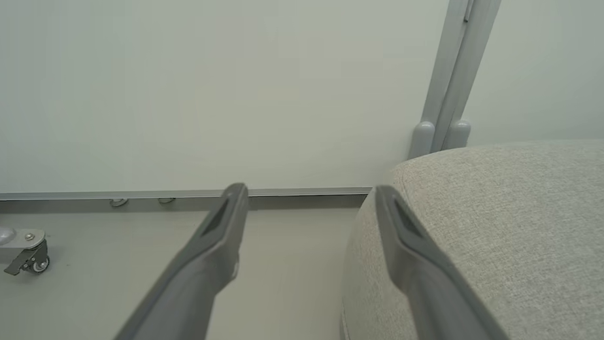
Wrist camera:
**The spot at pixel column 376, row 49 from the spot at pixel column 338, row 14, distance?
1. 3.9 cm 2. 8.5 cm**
2. 8.5 cm

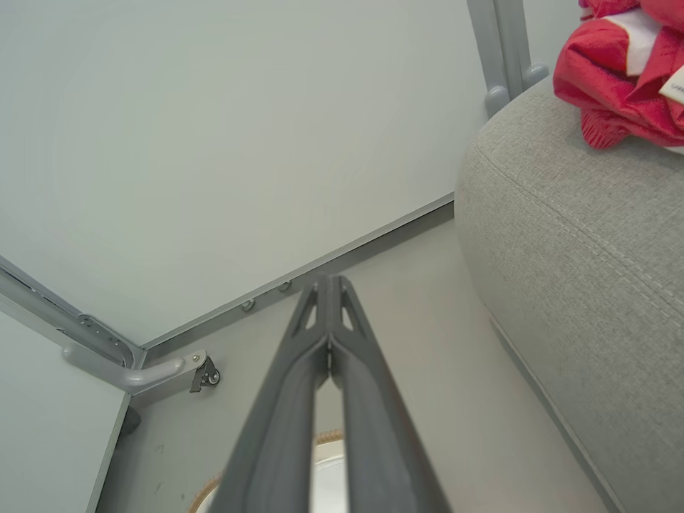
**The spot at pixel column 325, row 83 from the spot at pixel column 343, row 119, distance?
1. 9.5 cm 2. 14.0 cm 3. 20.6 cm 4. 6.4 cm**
4. 6.4 cm

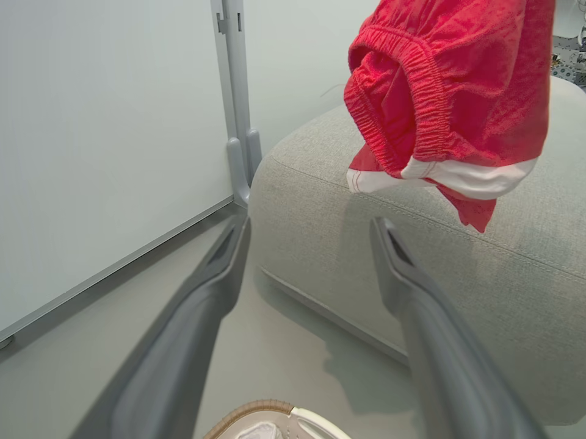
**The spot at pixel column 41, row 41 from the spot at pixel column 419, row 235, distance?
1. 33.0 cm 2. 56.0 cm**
2. 56.0 cm

